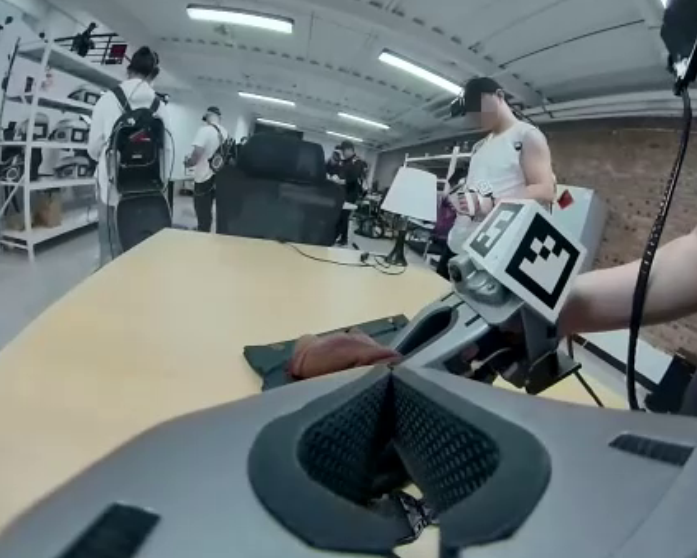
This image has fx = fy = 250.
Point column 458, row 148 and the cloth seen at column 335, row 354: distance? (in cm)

The distance is about 440.8 cm.

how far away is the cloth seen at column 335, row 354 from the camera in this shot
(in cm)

Maybe 21.4 cm.

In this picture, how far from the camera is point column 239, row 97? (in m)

It's roughly 4.510 m from the lens.

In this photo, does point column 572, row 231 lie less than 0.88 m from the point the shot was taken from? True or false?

False.

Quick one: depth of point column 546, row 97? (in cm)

Around 217.7 cm.

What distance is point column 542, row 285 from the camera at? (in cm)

The camera is 13.8 cm from point column 542, row 285.

